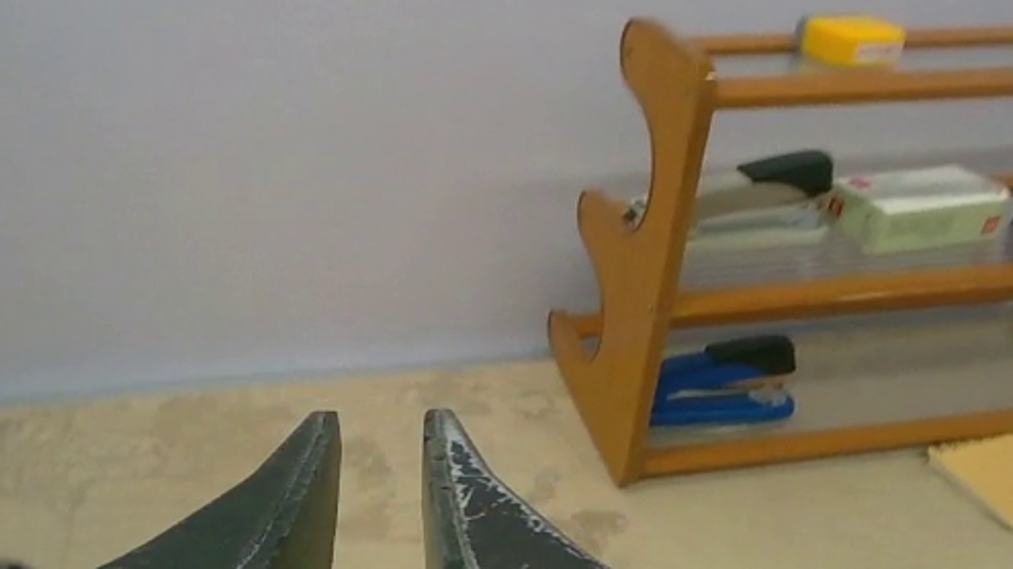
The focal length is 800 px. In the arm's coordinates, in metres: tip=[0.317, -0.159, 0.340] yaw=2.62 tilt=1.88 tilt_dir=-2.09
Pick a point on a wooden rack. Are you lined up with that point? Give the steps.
Wooden rack: pixel (672, 80)
Spot straight below the gripper: below the picture
Error right in the picture ≈ 0.149 m
Error up in the picture ≈ 0.321 m
Picture right, in the arm's axes = (cos(yaw), sin(yaw)) = (cos(2.62), sin(2.62)) = (-0.867, 0.498)
Picture up, in the arm's axes = (-sin(yaw), cos(yaw)) = (-0.498, -0.867)
Move = error right × picture right + error up × picture up = 0.149 × (-0.867, 0.498) + 0.321 × (-0.498, -0.867) = (-0.289, -0.204) m
Target = tip + move = (0.317, -0.159) + (-0.289, -0.204) = (0.028, -0.363) m
Length of the move = √((-0.289)² + (-0.204)²) = 0.354 m
Lined up (within 0.02 m)? 0.354 ≥ 0.02, so no
